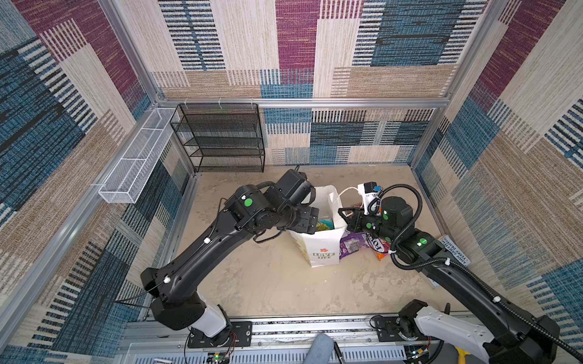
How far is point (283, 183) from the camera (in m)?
0.461
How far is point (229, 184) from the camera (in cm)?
117.5
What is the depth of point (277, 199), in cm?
45.3
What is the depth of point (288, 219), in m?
0.501
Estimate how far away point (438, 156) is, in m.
1.080
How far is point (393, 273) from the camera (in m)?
0.881
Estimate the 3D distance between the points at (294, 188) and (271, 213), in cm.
7.3
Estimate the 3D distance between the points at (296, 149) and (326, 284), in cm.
67.0
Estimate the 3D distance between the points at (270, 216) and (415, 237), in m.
0.362
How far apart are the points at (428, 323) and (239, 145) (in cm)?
102.4
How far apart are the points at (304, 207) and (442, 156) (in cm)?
83.1
